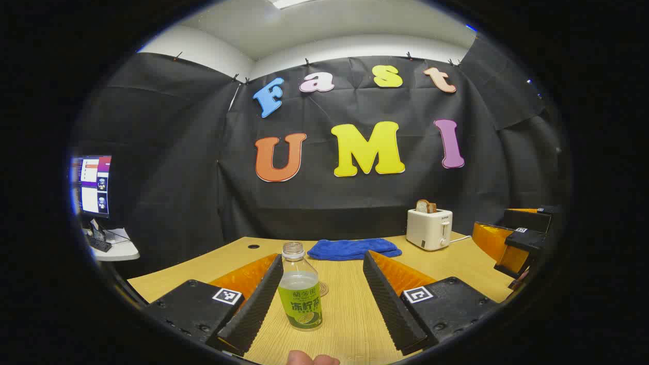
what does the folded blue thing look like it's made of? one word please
fabric
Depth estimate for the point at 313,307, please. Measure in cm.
Close to 16.3 centimetres.
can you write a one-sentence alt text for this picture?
a fisheye view of a gripper reaching toward a bottle, with colourful letters on a black backdrop behind it.
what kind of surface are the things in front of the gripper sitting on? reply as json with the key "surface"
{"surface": "light wooden table"}
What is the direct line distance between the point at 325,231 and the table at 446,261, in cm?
Close to 52.8 centimetres.
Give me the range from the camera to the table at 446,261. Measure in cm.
The depth is 33.6 centimetres.
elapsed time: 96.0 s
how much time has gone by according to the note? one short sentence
96.0 seconds have gone by.
